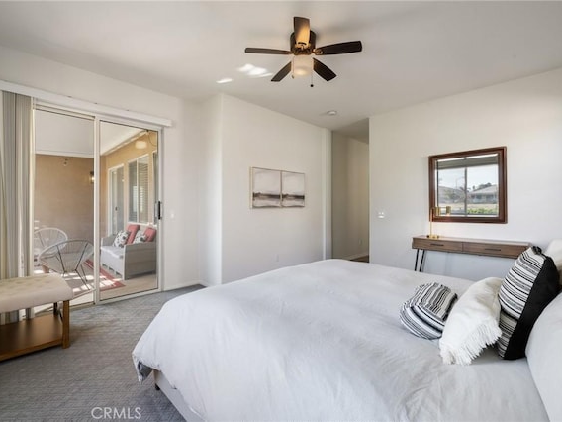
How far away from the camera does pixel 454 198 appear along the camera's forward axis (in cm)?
377

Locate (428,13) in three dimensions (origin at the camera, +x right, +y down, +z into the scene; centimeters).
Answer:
(120, -160, 220)

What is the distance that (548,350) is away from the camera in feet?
2.62

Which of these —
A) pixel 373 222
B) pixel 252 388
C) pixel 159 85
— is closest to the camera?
pixel 252 388

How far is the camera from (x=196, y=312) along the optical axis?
1.46 metres

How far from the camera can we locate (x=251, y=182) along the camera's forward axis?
13.6 ft

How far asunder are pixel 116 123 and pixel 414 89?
13.0ft

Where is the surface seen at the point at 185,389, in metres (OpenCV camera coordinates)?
(-0.47, 0.87, 1.31)

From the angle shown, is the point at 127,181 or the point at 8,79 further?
the point at 127,181

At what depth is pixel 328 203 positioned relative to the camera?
552 centimetres

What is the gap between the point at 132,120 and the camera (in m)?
3.55

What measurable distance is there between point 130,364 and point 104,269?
70.7 inches

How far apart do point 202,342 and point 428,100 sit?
4.35 metres

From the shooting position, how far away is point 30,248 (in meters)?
2.76

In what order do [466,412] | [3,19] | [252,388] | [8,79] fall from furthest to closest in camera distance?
[8,79] > [3,19] > [252,388] > [466,412]

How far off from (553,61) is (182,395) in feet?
15.0

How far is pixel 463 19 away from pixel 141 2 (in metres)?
2.60

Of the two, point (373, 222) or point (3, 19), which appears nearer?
point (3, 19)

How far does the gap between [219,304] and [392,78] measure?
328 centimetres

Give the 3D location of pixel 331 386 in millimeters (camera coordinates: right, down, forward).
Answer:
(169, 586, 900)

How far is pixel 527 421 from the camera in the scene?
735mm

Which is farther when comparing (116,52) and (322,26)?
(116,52)

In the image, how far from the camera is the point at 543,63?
2.99 metres
